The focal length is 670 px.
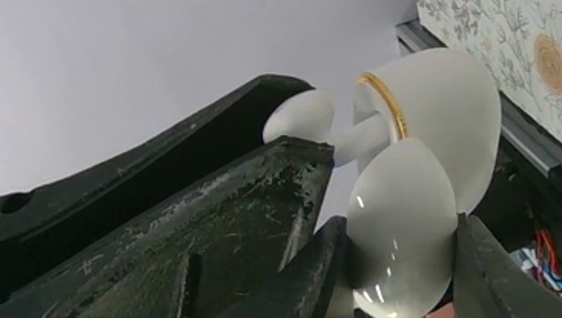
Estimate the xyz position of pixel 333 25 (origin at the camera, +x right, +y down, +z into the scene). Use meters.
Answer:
(0.060, -0.148, 0.733)

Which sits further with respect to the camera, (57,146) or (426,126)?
(57,146)

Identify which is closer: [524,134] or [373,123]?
[373,123]

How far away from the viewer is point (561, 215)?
0.429 m

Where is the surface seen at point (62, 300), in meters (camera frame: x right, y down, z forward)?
(-0.044, 0.029, 0.147)

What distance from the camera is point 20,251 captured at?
0.172 metres

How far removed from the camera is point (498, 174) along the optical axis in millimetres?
495

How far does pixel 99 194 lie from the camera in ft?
0.542

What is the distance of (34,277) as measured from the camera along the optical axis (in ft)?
0.577

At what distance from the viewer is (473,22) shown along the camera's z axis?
494 millimetres

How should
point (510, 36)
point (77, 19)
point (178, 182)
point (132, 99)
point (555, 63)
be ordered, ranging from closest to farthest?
1. point (178, 182)
2. point (555, 63)
3. point (510, 36)
4. point (77, 19)
5. point (132, 99)

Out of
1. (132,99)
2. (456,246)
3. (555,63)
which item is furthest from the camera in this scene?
(132,99)

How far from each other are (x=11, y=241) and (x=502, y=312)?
0.413 ft

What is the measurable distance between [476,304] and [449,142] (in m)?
0.047

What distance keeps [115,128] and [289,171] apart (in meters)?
0.640

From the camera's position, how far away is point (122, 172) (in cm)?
16.3

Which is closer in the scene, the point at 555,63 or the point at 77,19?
the point at 555,63

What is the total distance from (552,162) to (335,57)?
0.360 m

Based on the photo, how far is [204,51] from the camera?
0.725 m

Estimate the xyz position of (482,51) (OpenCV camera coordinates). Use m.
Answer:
(0.158, -0.084, 0.501)

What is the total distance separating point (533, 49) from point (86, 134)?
1.645 feet

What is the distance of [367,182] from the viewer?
5.00 inches

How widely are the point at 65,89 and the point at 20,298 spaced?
59.9 cm
